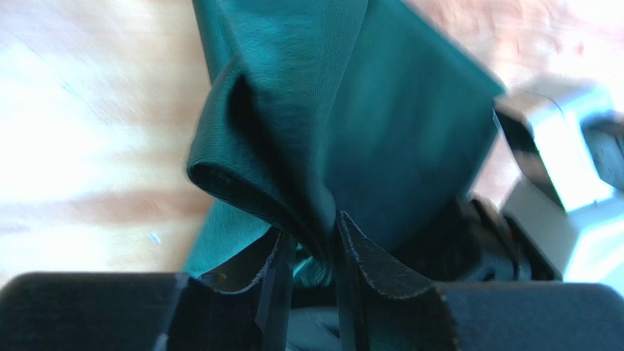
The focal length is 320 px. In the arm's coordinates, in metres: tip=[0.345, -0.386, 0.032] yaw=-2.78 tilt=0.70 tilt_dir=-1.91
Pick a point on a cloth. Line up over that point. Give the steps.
Cloth: at (347, 125)
Where the gripper would land: (298, 204)
Offset right in the picture ~ 0.027 m
Offset up in the picture ~ 0.040 m
Picture right, in the arm's axes = (cos(yaw), sin(yaw)) = (cos(-2.78), sin(-2.78)) = (-0.935, -0.354)
Picture up, in the arm's axes = (-sin(yaw), cos(yaw)) = (0.354, -0.935)
Move = offset right * picture right + offset up * picture up = 0.027 * (-0.935, -0.354) + 0.040 * (0.354, -0.935) = (-0.011, -0.047) m
Target = tip + move = (0.345, -0.386) + (-0.011, -0.047) = (0.334, -0.433) m
Distance to move = sqrt((-0.011)**2 + (-0.047)**2) = 0.048 m
Lined up before moving (within 0.02 m)? 0.048 >= 0.02, so no
